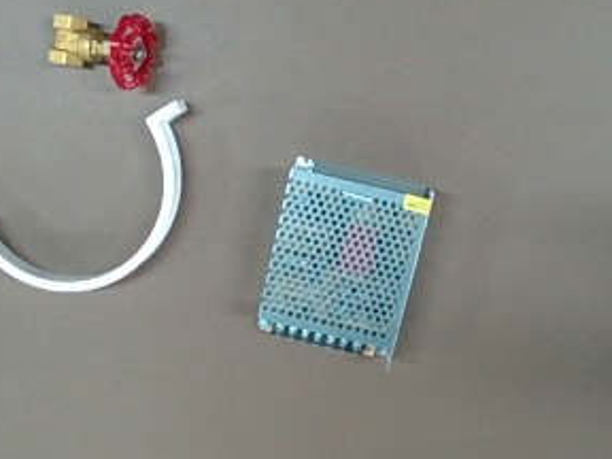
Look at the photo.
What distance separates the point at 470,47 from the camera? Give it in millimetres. Around 582 millimetres.
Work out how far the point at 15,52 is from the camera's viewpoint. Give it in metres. Looks like 0.601 metres.
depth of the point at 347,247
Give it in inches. I'd say 22.4 inches.
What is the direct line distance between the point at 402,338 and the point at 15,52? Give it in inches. 13.8 inches
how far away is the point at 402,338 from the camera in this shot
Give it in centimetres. Close to 61.1 centimetres.
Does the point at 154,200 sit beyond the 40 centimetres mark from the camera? yep
